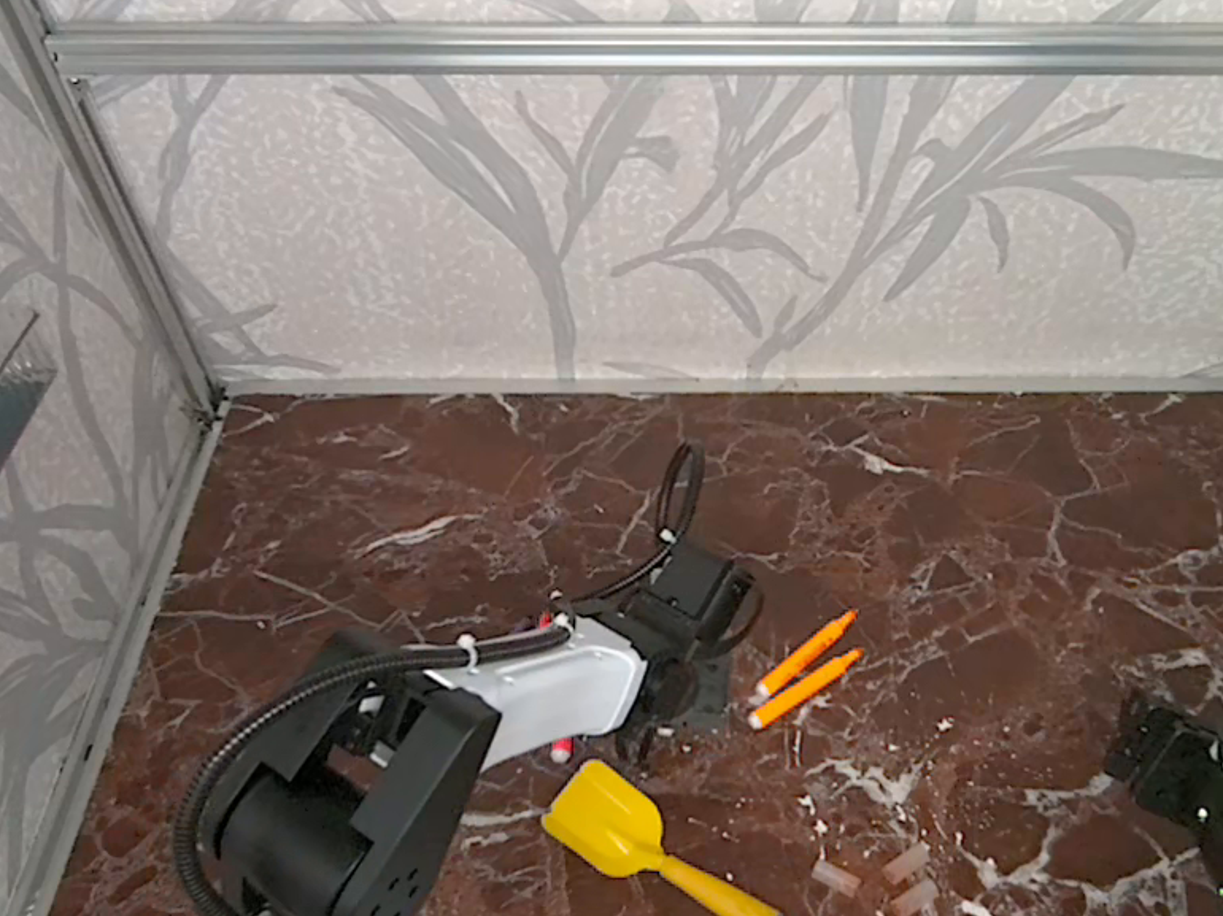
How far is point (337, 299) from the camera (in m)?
1.194
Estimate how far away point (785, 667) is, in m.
1.017
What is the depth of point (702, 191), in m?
1.103
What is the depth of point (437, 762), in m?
0.518
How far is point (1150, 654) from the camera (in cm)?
103.4
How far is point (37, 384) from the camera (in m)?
0.779
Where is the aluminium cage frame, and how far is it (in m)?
(197, 373), 1.235 m
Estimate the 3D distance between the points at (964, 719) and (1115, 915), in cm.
18.9
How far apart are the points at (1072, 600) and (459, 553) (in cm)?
57.3
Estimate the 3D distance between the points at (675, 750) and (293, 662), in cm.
34.8
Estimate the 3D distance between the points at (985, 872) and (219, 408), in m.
0.901
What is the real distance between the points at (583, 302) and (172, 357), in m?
0.418
